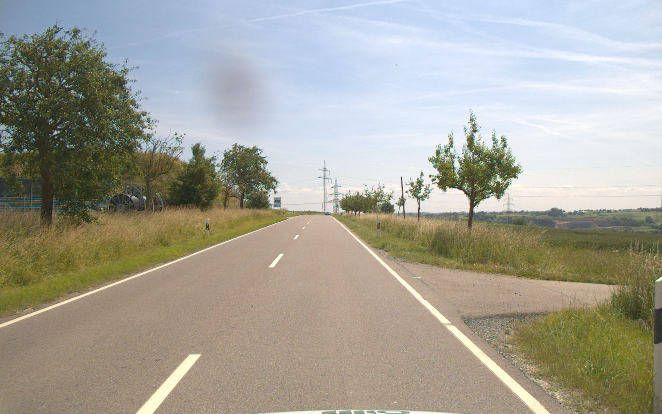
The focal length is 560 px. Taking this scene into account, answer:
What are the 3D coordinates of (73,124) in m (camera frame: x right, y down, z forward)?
(-7.86, -2.25, 16.66)

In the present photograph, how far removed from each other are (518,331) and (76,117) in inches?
559

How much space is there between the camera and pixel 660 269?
8.09 meters

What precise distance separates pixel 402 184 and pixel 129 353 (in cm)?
3155

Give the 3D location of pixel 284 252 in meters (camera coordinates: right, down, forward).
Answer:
(-1.73, 1.56, 18.76)

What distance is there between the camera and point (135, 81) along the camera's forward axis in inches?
700

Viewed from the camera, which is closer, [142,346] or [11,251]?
[142,346]

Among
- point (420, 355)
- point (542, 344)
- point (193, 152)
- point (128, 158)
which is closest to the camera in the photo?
point (420, 355)

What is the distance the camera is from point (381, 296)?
9605mm

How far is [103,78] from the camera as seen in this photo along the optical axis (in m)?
17.0

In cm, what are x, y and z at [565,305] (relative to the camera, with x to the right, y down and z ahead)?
(398, 169, 970)

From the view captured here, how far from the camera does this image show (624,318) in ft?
25.9

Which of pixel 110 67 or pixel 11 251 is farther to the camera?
pixel 110 67

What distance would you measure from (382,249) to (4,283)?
498 inches

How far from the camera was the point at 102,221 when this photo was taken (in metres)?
19.8

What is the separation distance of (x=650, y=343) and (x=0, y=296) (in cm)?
1011

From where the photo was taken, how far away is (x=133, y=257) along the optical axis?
58.4ft

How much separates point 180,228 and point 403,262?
47.5ft

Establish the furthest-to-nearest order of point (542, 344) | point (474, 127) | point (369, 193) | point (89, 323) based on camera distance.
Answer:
point (369, 193) > point (474, 127) > point (89, 323) > point (542, 344)

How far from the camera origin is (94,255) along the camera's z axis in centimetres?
1566

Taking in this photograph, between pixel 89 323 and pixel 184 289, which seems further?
pixel 184 289

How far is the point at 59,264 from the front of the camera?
13320 mm

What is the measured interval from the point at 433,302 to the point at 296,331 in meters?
3.08
